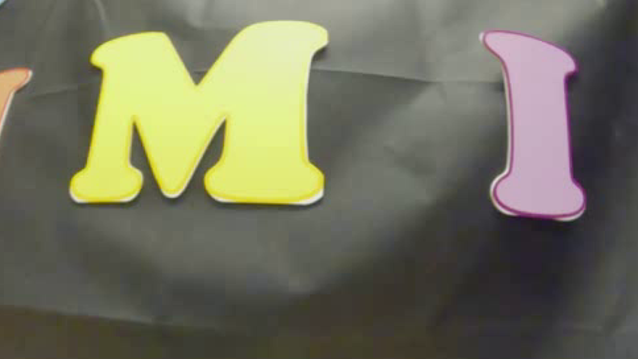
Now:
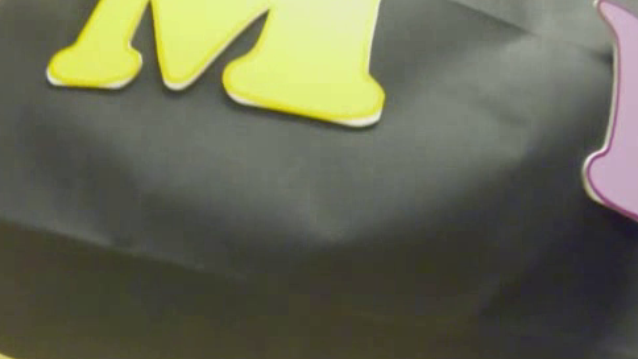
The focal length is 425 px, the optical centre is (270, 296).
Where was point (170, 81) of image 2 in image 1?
[167, 191]
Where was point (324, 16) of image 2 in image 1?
[266, 117]
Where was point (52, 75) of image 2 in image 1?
[75, 195]
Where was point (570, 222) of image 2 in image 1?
[492, 236]
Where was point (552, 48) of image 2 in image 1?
[451, 92]
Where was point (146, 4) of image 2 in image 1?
[132, 125]
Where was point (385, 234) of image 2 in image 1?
[345, 279]
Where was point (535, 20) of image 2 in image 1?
[436, 67]
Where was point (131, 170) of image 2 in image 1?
[153, 264]
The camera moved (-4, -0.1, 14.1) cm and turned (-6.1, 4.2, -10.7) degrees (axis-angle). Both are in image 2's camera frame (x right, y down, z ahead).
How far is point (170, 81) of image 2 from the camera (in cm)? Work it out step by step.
In image 1: (167, 191)
Lens distortion: too large to triangulate
Depth by eye ≈ 34.5 cm
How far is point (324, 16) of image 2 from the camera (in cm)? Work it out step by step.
In image 1: (266, 117)
Lens distortion: too large to triangulate
Depth by eye ≈ 33.0 cm
